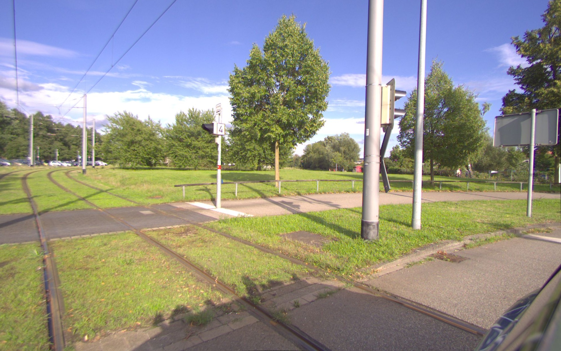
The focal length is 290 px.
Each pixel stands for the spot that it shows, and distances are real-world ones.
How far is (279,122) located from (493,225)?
452 inches

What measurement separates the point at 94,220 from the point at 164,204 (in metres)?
3.36

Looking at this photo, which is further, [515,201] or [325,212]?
[515,201]

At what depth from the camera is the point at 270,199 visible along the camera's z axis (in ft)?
40.8

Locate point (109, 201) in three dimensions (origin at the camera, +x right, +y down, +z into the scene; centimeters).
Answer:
(-655, 111, 1135)

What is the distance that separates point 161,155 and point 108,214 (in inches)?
1581

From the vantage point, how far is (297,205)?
10722 millimetres

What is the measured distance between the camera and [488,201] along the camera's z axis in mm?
13234

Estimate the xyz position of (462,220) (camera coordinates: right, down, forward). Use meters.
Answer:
(4.98, 1.24, 7.80)

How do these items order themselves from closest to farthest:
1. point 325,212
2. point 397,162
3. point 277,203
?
point 325,212
point 277,203
point 397,162

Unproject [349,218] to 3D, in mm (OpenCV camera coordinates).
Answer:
(2025, 1253, 8108)

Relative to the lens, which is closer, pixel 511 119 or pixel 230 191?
pixel 511 119

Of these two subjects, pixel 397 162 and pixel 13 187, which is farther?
pixel 397 162

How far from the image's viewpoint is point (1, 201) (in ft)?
34.8

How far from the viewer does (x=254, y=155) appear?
42.4 m

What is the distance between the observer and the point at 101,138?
43.0 m

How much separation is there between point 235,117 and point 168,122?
29.5 meters

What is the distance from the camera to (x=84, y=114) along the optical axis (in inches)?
1302

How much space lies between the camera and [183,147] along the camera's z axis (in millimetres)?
43827

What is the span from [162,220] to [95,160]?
54.0 metres

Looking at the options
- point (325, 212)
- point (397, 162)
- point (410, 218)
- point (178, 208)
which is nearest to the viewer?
point (410, 218)

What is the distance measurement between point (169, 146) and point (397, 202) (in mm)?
39159

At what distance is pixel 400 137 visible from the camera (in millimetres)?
23523
